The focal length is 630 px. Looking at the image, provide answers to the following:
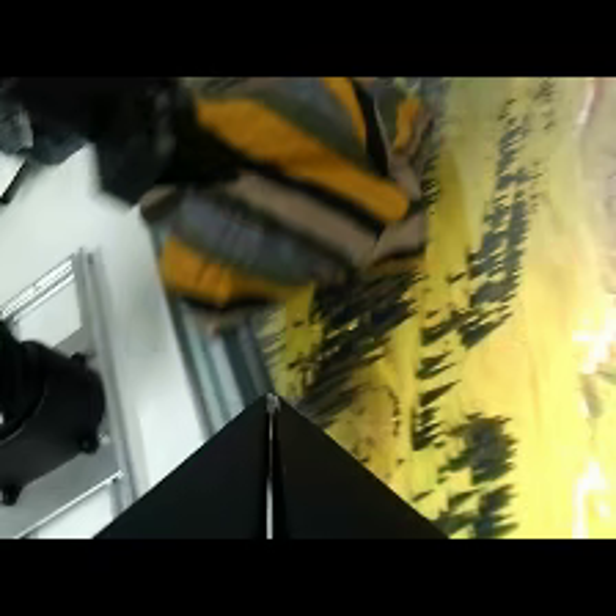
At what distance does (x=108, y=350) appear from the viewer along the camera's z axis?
0.674 meters

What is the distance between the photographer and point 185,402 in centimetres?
59.4

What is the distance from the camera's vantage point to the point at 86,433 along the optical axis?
0.606 metres

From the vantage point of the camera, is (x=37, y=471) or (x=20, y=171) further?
(x=20, y=171)

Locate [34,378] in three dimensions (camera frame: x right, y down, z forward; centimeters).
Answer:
(-20.9, 3.2, 56.6)

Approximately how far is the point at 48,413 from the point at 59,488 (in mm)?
83

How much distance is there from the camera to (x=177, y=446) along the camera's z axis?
575mm

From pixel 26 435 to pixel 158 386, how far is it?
0.128 meters

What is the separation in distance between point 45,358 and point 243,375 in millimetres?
183

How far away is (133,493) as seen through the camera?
0.573 metres

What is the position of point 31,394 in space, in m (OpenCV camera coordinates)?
(-0.209, 0.047, 0.560)

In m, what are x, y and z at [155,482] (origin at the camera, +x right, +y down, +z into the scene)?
(-0.101, 0.127, 0.570)

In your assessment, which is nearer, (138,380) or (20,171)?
(138,380)

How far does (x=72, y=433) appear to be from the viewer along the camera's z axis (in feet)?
1.960

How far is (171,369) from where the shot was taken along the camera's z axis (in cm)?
62.1

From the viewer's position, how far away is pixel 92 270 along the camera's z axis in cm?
75.1

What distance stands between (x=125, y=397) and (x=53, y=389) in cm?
8.0

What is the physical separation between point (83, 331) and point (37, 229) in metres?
0.246

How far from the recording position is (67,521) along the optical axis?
0.602 m

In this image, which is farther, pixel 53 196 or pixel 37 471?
pixel 53 196

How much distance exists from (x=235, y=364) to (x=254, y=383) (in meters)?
0.032
